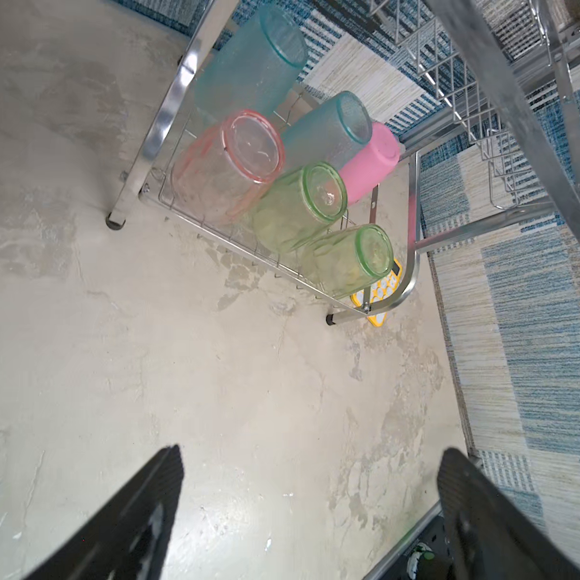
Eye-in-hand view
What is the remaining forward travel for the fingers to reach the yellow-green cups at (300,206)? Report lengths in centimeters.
about 26.7 centimeters
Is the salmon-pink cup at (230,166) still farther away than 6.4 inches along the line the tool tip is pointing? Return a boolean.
true
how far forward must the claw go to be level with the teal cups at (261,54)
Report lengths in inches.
about 11.7 inches
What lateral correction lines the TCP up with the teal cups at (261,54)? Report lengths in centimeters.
4.0 centimeters left
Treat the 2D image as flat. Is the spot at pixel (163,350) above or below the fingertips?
above
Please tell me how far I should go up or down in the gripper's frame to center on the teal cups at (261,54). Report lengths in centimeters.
12.8 centimeters up
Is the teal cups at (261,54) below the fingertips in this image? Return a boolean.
false
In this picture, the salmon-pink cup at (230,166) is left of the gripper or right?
left
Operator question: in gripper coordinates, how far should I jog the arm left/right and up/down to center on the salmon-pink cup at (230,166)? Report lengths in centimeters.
6.3 centimeters left / 4.5 centimeters up
